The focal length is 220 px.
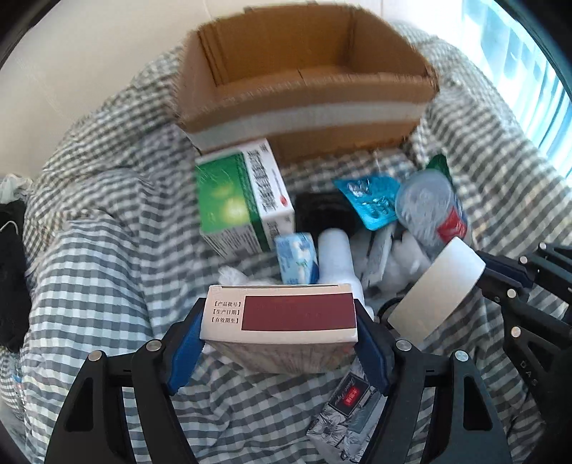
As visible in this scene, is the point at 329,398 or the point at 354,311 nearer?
the point at 354,311

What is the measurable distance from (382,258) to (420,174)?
0.293 feet

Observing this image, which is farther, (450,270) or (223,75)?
(223,75)

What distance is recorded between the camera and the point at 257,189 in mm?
176

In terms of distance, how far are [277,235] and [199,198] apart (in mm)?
77

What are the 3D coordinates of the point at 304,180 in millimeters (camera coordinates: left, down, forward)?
(-32, -78, 264)

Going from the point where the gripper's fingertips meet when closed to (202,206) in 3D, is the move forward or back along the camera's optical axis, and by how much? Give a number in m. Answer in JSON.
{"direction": "forward", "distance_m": 0.043}

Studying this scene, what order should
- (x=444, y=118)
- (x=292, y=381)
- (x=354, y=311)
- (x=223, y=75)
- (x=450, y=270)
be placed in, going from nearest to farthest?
1. (x=354, y=311)
2. (x=450, y=270)
3. (x=292, y=381)
4. (x=444, y=118)
5. (x=223, y=75)

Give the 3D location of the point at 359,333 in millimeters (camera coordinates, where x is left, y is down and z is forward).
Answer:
(-37, 40, 88)

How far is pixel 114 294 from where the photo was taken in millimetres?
179

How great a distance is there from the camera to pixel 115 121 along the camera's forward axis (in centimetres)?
25.5

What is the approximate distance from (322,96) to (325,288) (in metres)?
0.153

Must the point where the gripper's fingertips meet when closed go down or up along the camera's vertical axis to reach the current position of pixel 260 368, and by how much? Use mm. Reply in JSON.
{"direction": "down", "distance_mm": 61}

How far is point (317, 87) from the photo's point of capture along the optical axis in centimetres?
14.2

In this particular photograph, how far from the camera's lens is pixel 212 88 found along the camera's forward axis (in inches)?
11.15

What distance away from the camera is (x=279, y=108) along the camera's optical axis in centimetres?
15.8

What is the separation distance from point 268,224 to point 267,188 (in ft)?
0.097

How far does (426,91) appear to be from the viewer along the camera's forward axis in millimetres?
141

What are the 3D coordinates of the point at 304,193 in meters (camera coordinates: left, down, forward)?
(-0.027, -0.053, 0.231)

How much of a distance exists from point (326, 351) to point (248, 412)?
143 mm

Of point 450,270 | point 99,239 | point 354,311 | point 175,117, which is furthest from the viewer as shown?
point 99,239

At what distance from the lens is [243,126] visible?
0.172 meters

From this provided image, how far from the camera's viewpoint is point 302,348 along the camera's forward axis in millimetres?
90

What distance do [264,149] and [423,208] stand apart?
0.154 metres

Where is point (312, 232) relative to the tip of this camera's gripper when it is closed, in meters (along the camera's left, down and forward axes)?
(-0.033, -0.046, 0.080)

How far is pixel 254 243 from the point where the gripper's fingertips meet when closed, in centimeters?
8.4

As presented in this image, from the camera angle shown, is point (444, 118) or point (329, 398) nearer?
point (329, 398)
